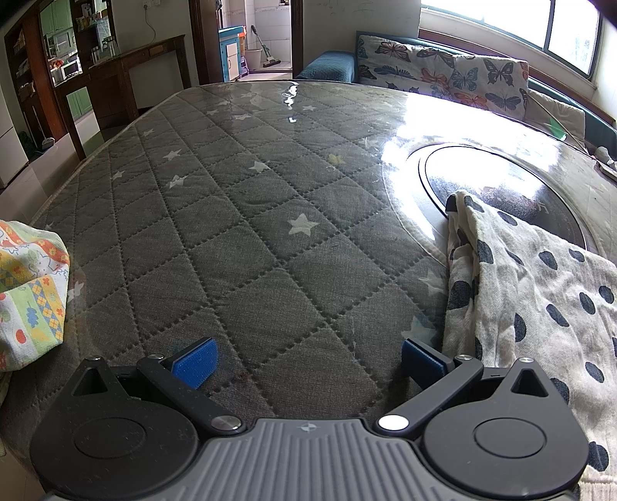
What's the z-distance of the surface at <484, 311> from the camera?

Roughly 115 millimetres from the viewpoint.

Where along the depth axis is the counter seen at <247, 247>, counting from the camera?

Around 195 millimetres.

Tell me the distance from the viewpoint to the surface at <322, 313>.

About 164 millimetres from the camera.

Could you figure out which of the surface at <434, 96> and the surface at <398, 121> is farther away?

I'd go with the surface at <434, 96>.

How far off is the surface at <243, 251> from whoever took this picture?

Around 193 millimetres.

How far away from the viewer does the surface at <462, 151> sit?

It's 309 millimetres away.

the depth at the surface at <294, 461>?

The surface at <294, 461> sits about 48 millimetres away.

Please determine how far apart the surface at <398, 121> and the counter seen at <247, 247> are.

It comes to 296 millimetres.

